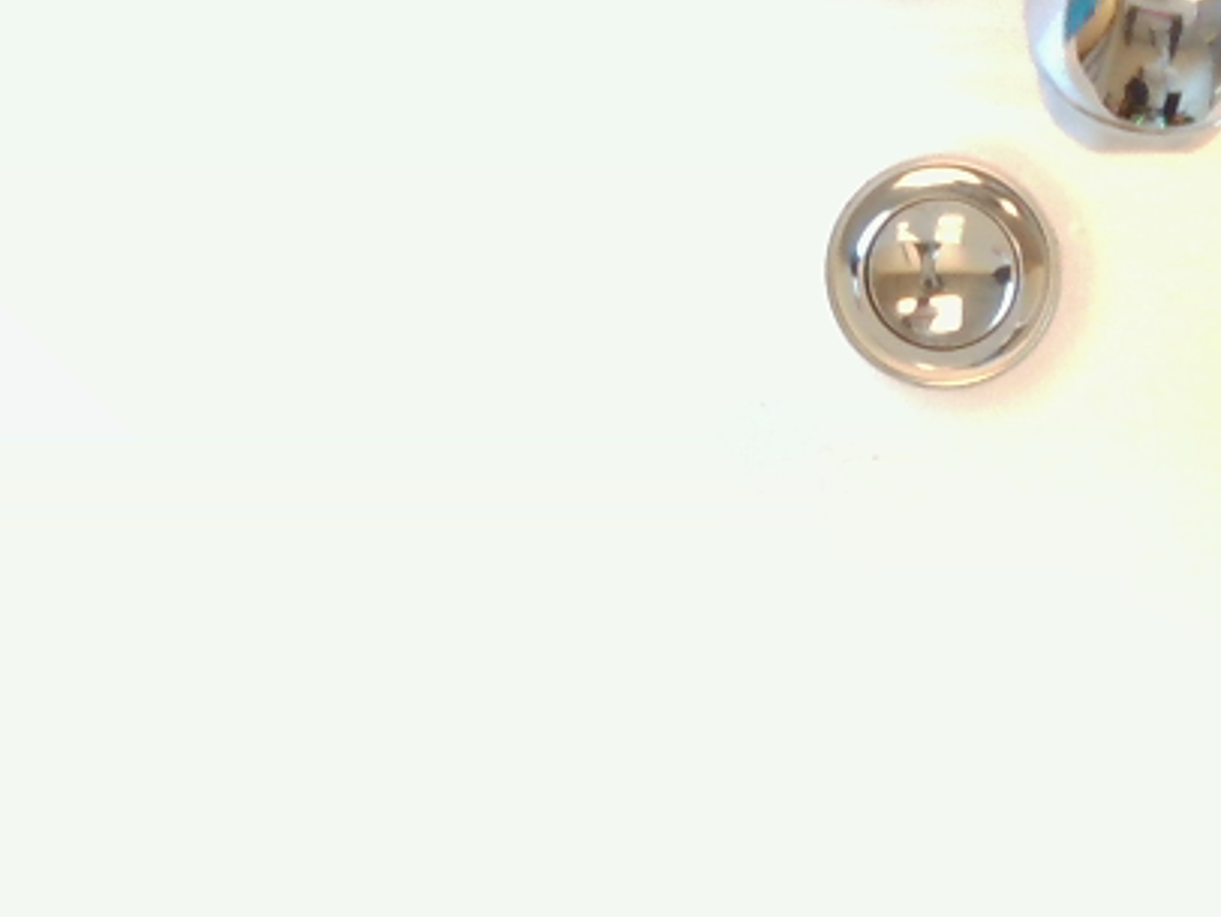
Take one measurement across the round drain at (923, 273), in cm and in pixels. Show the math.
True span ≈ 4.4 cm
Endpoints: (828, 273), (1054, 273)
Span in the image = 1054 − 828 = 226 px
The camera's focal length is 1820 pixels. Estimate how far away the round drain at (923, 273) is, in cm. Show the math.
Depth = focal length × true span ÷ span in the image = 1820 × 4.4 ÷ 226 = 35.4 cm
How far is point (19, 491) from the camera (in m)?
0.369
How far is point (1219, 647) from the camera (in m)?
0.355
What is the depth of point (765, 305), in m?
0.365
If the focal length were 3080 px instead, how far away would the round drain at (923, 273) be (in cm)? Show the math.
Depth = focal length × true span ÷ span in the image = 3080 × 4.4 ÷ 226 = 60.0 cm
